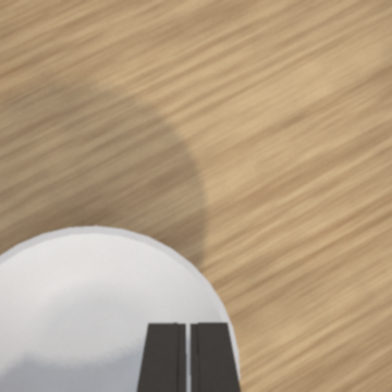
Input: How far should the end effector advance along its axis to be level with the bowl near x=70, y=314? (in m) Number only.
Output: 0.076
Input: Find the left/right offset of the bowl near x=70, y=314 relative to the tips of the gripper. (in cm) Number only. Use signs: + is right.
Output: -5.4
